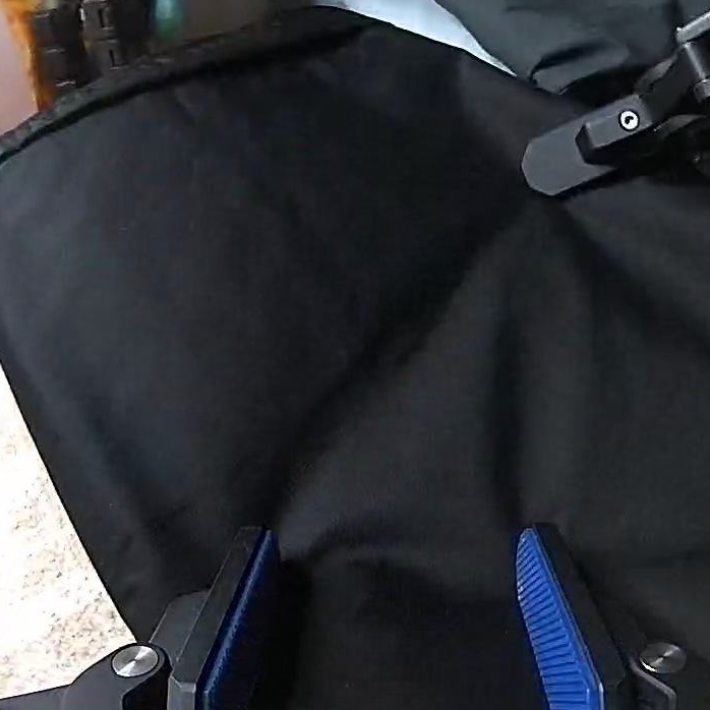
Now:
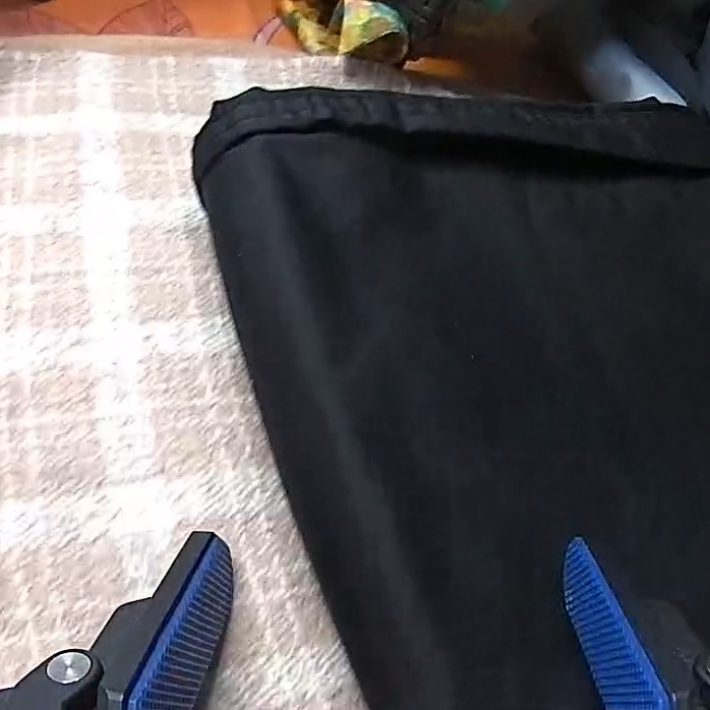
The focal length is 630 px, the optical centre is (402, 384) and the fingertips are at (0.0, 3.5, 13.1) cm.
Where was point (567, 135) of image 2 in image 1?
[195, 62]
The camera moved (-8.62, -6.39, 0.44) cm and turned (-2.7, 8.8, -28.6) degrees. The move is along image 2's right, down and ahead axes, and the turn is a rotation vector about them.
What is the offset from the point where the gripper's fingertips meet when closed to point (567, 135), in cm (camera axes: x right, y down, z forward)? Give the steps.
Match in image 1: (195, 62)
Lens distortion: significant, but it mostly cancels in the depth
With the camera's turn undone = (195, 62) rotated by (2.7, -8.8, 28.6) degrees = (284, -80)
Parallax in x = 284 − 567 = -283 px
Pixels from centre = 284 − 402 = -118 px
Depth = (focal length × move right − pixels from centre × move ahead) ÷ parallax = (630 × (-8.62) − (-118) × 0.44) ÷ (-283) = (-5430.6 − (-51.92)) ÷ (-283) = -5378.68 ÷ (-283) = 19.0 cm
Right of the camera ≈ 5.4 cm
Down from the camera ≈ -8.1 cm
Offset = (right, down, depth) − fingertips = (5.4, -8.1, 19.0) − (0.0, 3.5, 13.1) = (5.4, -11.6, 5.9) cm
Between the fingers? no
